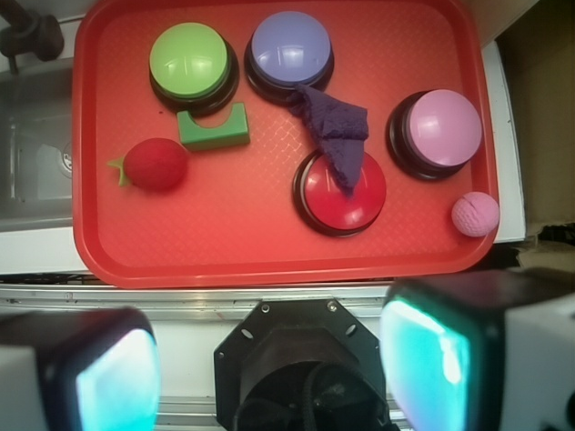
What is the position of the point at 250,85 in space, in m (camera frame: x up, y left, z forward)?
(0.124, 0.035, 0.284)

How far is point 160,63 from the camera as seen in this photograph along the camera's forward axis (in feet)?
0.83

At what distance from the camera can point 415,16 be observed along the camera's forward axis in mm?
306

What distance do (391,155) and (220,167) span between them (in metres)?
0.17

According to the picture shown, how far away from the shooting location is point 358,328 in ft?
0.87

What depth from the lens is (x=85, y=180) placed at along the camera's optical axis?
264 mm

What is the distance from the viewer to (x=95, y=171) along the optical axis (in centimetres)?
27.3

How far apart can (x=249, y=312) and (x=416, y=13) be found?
348 millimetres

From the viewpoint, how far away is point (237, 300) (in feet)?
0.90

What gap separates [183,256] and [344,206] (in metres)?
0.15

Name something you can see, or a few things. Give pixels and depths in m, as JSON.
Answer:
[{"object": "pink button", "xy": [442, 129], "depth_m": 0.264}, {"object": "red plush strawberry", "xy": [156, 164], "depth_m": 0.244}, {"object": "green block", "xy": [216, 132], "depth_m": 0.255}, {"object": "pink crocheted ball", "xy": [475, 214], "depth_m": 0.276}, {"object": "red button", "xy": [339, 194], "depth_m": 0.258}, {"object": "red tray", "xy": [233, 244], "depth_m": 0.280}]

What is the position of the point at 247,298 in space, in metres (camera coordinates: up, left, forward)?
(-0.077, 0.036, 0.275)

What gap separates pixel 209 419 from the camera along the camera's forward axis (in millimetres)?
267

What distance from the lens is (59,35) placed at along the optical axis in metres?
0.27

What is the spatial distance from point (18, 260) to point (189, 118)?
218 millimetres
